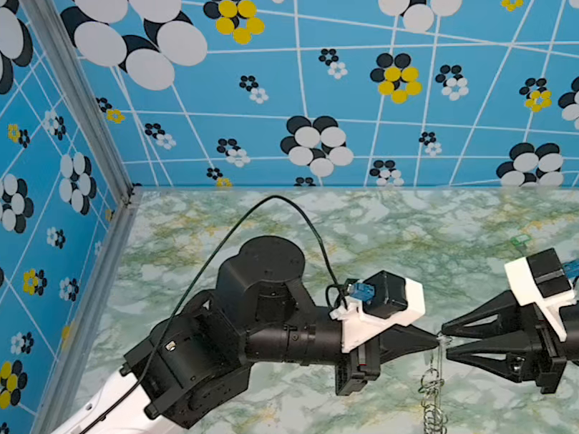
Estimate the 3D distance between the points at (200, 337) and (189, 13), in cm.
71.0
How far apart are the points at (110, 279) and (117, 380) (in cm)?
72.2
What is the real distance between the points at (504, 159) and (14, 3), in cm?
98.7
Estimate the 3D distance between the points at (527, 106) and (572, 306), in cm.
69.8
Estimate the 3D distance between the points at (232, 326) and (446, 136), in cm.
83.6
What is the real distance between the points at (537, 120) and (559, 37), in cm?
18.8
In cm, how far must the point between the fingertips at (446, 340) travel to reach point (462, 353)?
2.3
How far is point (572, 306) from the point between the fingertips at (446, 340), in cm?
12.7
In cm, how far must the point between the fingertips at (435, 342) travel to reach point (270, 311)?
18.9
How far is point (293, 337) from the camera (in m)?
0.483
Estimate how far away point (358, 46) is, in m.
0.999
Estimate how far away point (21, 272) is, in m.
0.888
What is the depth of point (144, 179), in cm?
124.2
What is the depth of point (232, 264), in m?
0.432
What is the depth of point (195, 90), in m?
1.061
